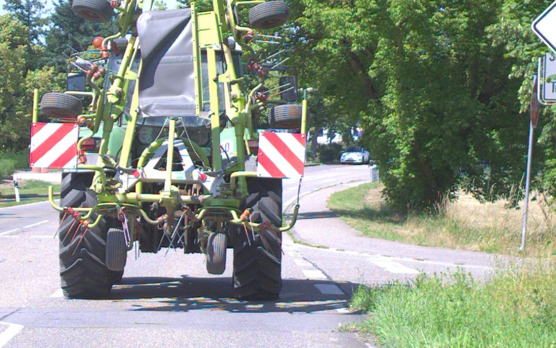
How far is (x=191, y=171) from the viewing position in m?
16.4

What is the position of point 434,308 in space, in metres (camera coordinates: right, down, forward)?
(1.37, 1.17, 15.63)

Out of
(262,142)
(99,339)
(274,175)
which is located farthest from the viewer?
(262,142)

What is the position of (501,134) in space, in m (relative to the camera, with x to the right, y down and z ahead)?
(5.70, -1.00, 45.59)

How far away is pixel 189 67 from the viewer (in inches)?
626

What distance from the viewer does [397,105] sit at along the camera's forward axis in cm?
4578

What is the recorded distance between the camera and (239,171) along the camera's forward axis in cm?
1651

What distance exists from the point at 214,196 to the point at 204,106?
258cm

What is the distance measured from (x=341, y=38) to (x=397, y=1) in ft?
23.7

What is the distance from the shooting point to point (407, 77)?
1737 inches

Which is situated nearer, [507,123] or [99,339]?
[99,339]

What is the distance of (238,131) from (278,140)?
93.6 inches

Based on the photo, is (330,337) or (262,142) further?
(262,142)

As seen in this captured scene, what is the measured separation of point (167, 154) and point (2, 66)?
2305 inches

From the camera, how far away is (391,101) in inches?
1946

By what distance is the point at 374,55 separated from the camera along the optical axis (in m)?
49.2

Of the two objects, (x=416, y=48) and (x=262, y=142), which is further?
(x=416, y=48)

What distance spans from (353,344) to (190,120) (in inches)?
172

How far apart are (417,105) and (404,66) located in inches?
62.2

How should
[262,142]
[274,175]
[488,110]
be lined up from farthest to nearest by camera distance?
[488,110] > [262,142] > [274,175]

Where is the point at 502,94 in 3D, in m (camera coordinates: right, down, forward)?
(6.04, -2.12, 48.10)

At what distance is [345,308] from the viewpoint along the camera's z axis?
17831 millimetres

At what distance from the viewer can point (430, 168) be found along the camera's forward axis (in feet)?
150
